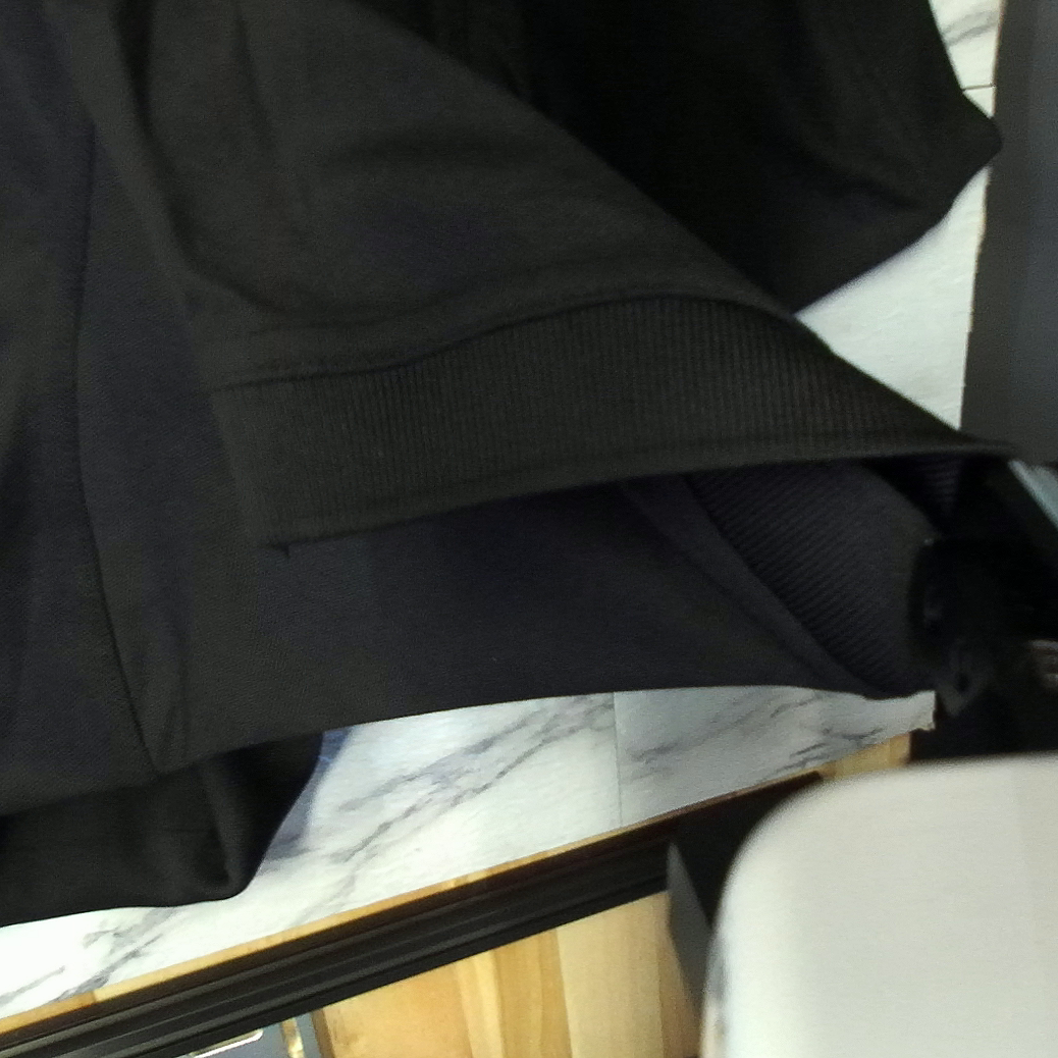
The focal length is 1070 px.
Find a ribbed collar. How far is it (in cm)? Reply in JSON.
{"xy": [513, 395], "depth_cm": 15.1}
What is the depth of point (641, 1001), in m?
0.510
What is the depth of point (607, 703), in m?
0.424
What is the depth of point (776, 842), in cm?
7.6
